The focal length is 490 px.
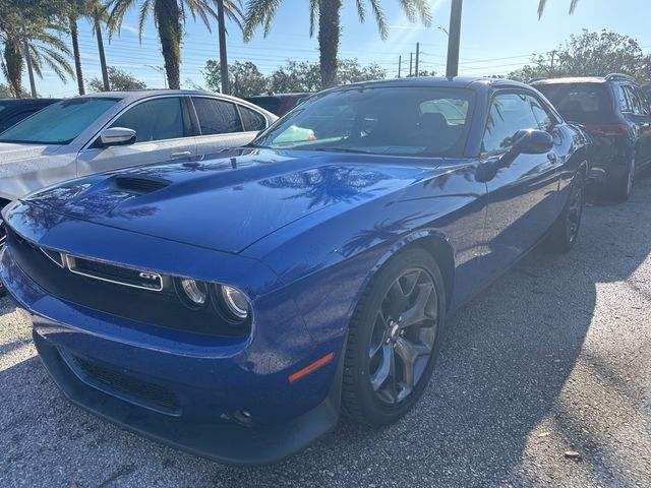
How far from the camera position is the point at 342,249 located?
5.68 feet

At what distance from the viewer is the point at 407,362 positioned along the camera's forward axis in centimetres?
225

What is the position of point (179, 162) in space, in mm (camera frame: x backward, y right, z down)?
(-2814, -842, -472)

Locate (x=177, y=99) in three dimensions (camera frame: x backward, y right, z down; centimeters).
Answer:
(-506, -153, -150)

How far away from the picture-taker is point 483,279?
286 cm

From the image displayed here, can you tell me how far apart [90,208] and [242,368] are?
1012 mm

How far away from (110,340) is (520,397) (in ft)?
6.26

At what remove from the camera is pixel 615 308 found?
3430 millimetres

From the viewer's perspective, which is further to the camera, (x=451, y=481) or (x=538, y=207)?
(x=538, y=207)

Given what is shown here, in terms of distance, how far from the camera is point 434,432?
2168 mm

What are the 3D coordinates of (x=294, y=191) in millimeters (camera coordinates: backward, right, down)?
(-2076, -132, -223)

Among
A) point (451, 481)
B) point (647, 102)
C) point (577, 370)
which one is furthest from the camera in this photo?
point (647, 102)

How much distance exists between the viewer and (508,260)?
3166 millimetres

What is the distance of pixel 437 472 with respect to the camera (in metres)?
1.94

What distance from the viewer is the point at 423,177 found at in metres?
2.30

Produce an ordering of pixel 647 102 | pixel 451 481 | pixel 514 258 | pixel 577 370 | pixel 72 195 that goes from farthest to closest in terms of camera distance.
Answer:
pixel 647 102 > pixel 514 258 > pixel 577 370 > pixel 72 195 > pixel 451 481

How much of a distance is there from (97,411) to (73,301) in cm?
42

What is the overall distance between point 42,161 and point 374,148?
2735 mm

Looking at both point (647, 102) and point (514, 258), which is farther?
point (647, 102)

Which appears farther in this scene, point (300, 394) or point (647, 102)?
point (647, 102)

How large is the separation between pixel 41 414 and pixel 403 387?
5.63 ft

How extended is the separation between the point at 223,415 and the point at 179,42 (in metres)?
14.7

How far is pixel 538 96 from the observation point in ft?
13.5
